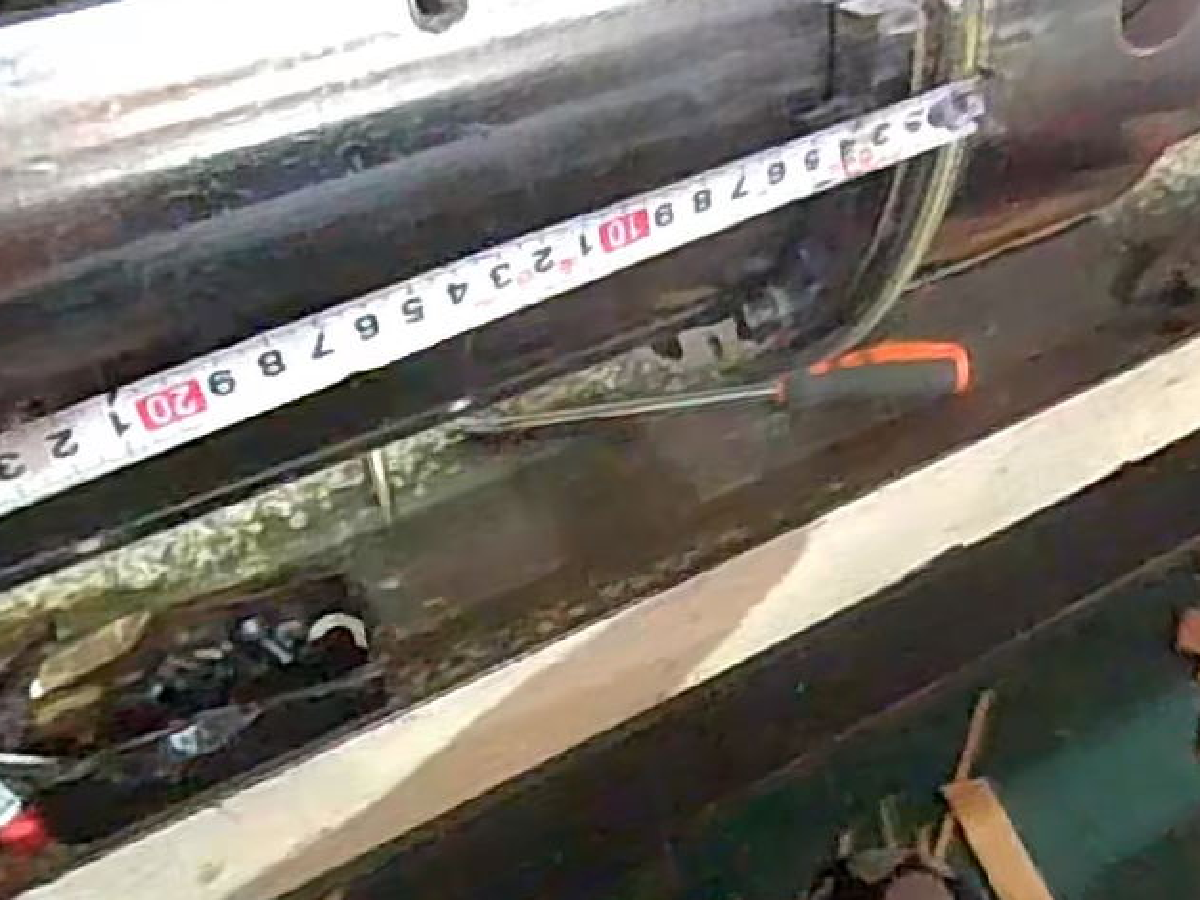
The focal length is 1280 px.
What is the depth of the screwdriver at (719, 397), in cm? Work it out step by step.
Opposite edges: (459, 423), (976, 371)
Physical span across the view ≈ 28.0 cm
Span in the image = √((976 - 459)² + (423 - 371)²) = 520 px
Distance = focal length × physical span / span in the image = 1280 × 28.0 / 520 = 68.9 cm
